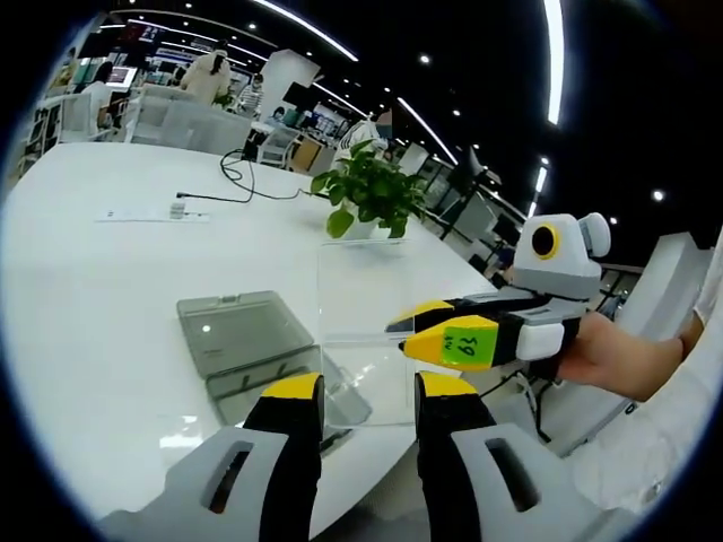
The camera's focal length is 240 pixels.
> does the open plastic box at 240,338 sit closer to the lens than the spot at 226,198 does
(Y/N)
Y
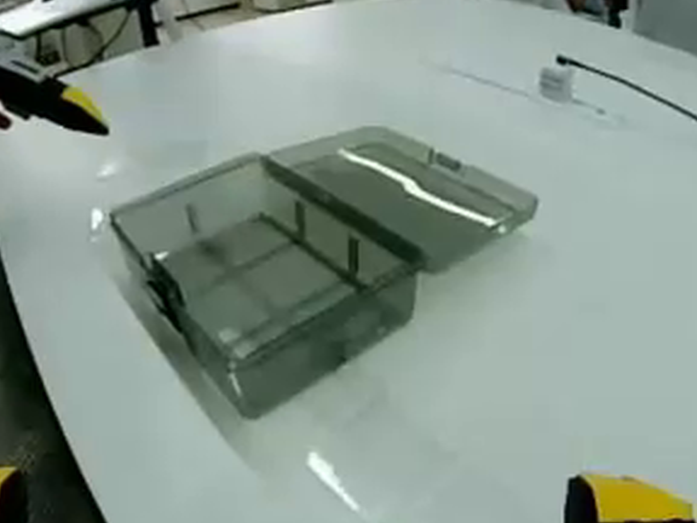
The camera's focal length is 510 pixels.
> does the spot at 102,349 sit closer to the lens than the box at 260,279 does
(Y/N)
Y
